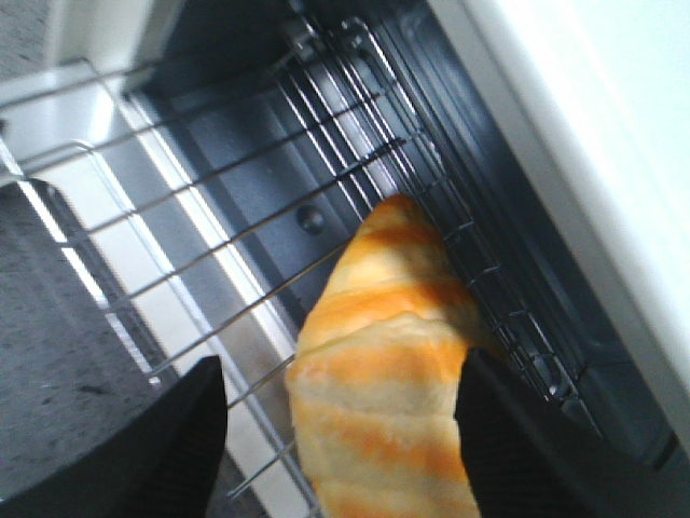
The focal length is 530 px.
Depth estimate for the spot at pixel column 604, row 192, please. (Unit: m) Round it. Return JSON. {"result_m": 0.09}
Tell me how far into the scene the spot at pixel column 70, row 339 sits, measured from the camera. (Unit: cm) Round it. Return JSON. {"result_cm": 22}
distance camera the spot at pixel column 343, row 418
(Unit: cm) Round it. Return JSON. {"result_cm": 16}
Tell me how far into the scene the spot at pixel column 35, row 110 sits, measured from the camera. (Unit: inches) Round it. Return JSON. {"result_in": 8}
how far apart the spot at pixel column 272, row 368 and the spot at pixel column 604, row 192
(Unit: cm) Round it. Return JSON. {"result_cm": 16}
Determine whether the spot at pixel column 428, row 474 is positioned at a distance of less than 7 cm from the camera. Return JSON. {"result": false}
